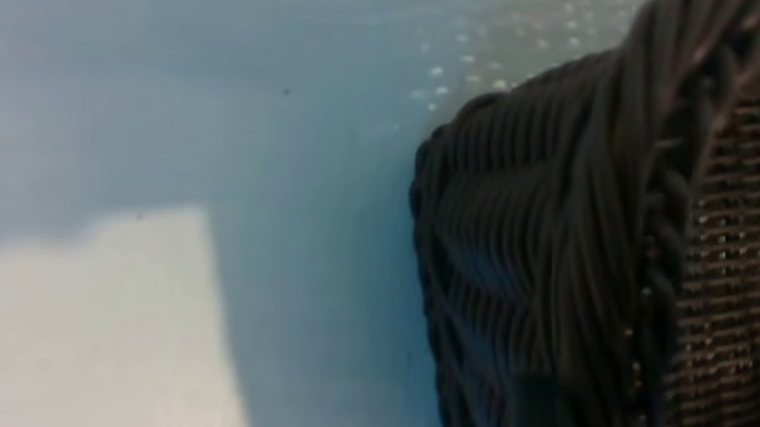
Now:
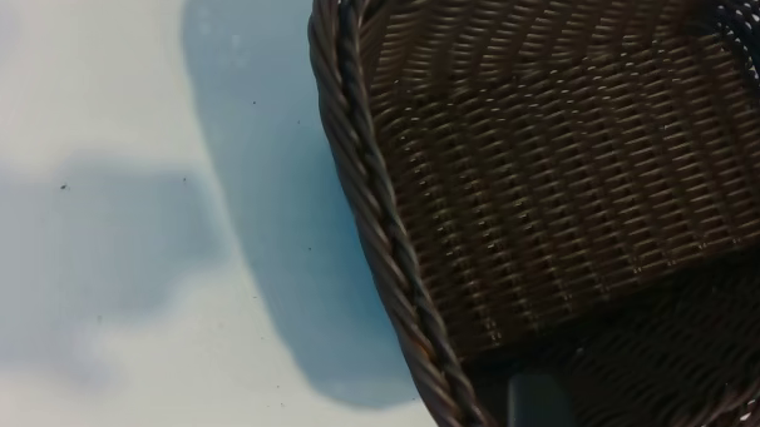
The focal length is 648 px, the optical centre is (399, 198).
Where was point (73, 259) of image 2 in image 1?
out of view
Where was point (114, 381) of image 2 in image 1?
out of view
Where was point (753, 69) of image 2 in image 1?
out of view
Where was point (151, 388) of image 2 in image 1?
out of view
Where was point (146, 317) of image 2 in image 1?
out of view
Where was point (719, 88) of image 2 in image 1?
out of view
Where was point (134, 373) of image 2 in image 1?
out of view
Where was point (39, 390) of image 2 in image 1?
out of view
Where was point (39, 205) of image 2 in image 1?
out of view
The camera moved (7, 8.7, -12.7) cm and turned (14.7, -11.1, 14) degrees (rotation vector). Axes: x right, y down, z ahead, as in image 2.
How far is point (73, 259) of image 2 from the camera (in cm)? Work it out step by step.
Match in image 1: out of view, so can't triangulate
Estimated depth ≈ 26.5 cm
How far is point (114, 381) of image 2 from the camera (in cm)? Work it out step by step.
Match in image 1: out of view, so can't triangulate
Estimated depth ≈ 25.9 cm
